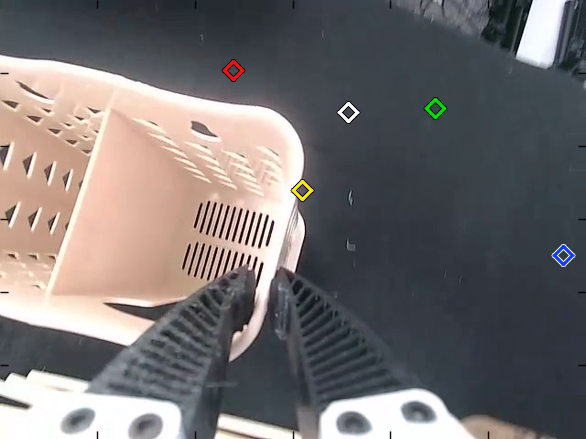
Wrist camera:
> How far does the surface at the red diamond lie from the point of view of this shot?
Approximately 0.304m.
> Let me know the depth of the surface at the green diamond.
That's 0.313m.
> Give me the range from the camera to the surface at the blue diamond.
0.304m or so.
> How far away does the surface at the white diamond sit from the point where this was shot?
About 0.307m from the camera.
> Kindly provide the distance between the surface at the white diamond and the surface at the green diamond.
Best guess: 0.066m.
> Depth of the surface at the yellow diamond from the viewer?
Looks like 0.296m.
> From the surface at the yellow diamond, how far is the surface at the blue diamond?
I'd say 0.196m.
